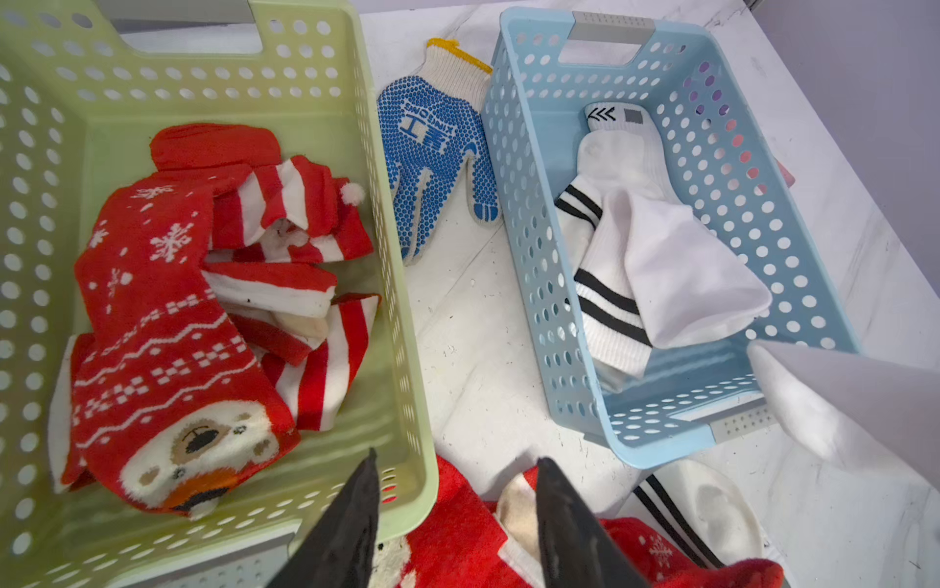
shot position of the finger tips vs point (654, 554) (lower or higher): Higher
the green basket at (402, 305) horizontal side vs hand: Left
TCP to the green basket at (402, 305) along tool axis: 86 mm
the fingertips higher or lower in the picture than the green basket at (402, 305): Lower
